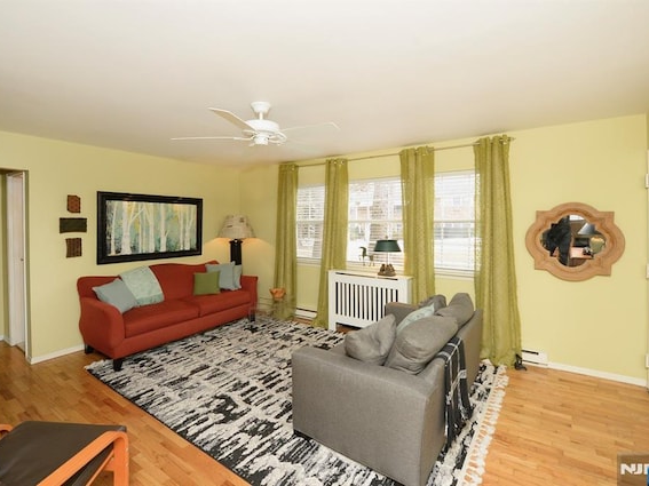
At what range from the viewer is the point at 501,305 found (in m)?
3.51

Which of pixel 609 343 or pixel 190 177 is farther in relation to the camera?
pixel 190 177

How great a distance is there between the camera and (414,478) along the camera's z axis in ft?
5.74

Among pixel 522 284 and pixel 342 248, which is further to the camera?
pixel 342 248

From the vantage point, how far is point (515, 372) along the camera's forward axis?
333 centimetres

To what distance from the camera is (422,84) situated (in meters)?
2.35

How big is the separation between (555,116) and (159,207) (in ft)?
16.5

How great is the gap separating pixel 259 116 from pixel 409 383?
2.27 meters

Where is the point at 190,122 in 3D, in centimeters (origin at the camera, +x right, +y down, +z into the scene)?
(-133, -119, 319)

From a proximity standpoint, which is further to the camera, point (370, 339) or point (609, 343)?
point (609, 343)

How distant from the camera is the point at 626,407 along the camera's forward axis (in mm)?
2682

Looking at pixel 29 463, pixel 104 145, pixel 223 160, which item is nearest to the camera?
pixel 29 463

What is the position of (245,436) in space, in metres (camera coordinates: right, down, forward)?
(-0.57, 1.40, 2.31)

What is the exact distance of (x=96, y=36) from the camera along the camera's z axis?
175 cm

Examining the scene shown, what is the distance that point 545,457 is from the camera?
2102mm

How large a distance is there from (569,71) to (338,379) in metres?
2.55

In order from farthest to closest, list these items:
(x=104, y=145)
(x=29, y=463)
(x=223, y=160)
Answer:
(x=223, y=160), (x=104, y=145), (x=29, y=463)

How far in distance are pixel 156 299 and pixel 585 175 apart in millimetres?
5127

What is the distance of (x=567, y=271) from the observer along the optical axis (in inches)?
131

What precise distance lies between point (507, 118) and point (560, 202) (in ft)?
3.54

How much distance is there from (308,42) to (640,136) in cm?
327

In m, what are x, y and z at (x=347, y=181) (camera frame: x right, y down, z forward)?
(0.33, -0.89, 4.65)

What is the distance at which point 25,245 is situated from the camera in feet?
12.0
